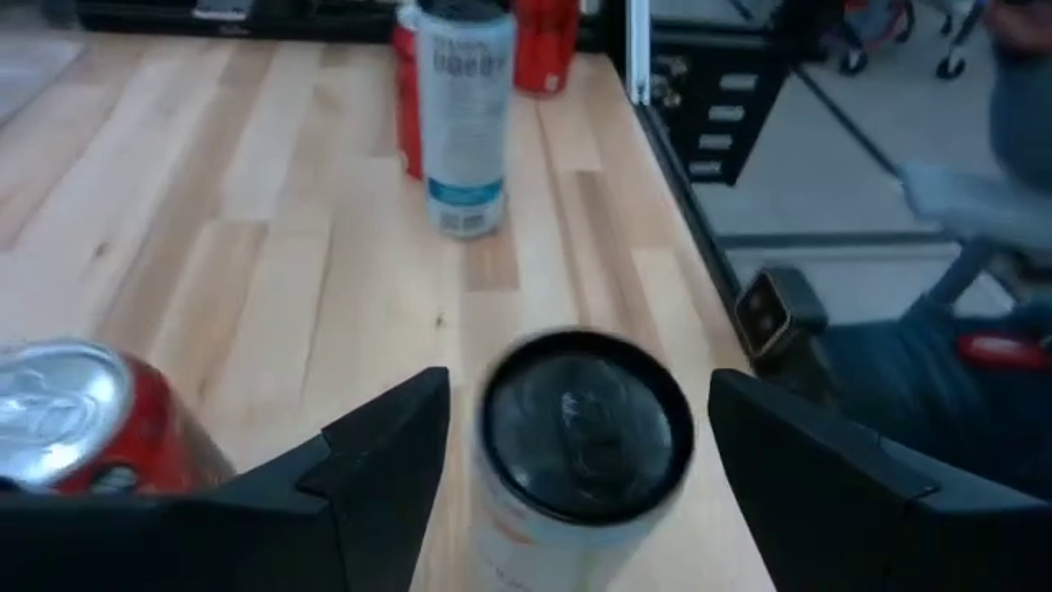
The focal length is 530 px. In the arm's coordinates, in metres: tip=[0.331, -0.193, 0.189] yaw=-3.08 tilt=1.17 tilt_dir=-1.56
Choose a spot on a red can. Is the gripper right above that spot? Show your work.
Red can: pixel (68, 418)
Spot straight below the gripper: (561, 458)
Offset right in the image ≈ -0.139 m
Offset up in the image ≈ 0.022 m
Image right, in the arm's axes = (cos(yaw), sin(yaw)) = (cos(-3.08), sin(-3.08)) = (-0.998, -0.062)
Image up, in the arm's axes = (-sin(yaw), cos(yaw)) = (0.062, -0.998)
Move = offset right · image right + offset up · image up = -0.139 · (-0.998, -0.062) + 0.022 · (0.062, -0.998) = (0.140, -0.013) m
Target = tip + move = (0.331, -0.193) + (0.140, -0.013) = (0.471, -0.206) m
Length of the move = √(0.140² + (-0.013)²) = 0.141 m
Lined up (within 0.02 m)? 0.141 ≥ 0.02, so no
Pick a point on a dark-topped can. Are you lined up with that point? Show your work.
Dark-topped can: pixel (585, 431)
Spot straight below the gripper: (561, 458)
Offset right in the image ≈ 0.006 m
Offset up in the image ≈ 0.008 m
Image right, in the arm's axes = (cos(yaw), sin(yaw)) = (cos(-3.08), sin(-3.08)) = (-0.998, -0.062)
Image up, in the arm's axes = (-sin(yaw), cos(yaw)) = (0.062, -0.998)
Move = offset right · image right + offset up · image up = 0.006 · (-0.998, -0.062) + 0.008 · (0.062, -0.998) = (-0.005, -0.008) m
Target = tip + move = (0.331, -0.193) + (-0.005, -0.008) = (0.326, -0.201) m
Length of the move = √((-0.005)² + (-0.008)²) = 0.009 m
Lined up (within 0.02 m)? 0.009 < 0.02, so yes
